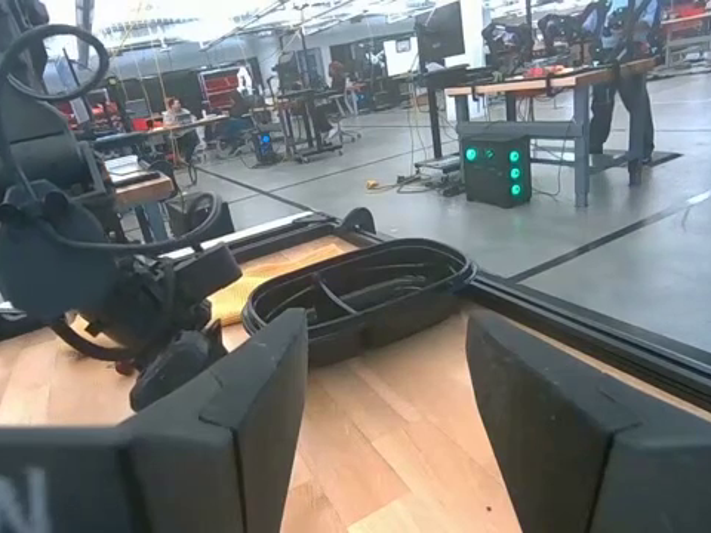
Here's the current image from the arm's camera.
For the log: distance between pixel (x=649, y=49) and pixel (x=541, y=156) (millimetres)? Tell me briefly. A straight line from pixel (x=649, y=49) to pixel (x=541, y=156) would be 952 mm long.
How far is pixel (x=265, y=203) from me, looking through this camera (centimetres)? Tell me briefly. The camera is separated from pixel (x=265, y=203) by 385.8 cm.
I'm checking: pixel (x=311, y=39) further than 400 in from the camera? No.
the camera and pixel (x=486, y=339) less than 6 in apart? Yes.
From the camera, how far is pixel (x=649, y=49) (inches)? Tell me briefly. The distance between the lens and pixel (x=649, y=49) is 129.6 in.
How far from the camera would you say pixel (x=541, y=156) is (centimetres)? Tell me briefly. Pixel (x=541, y=156) is at a depth of 365.1 cm.
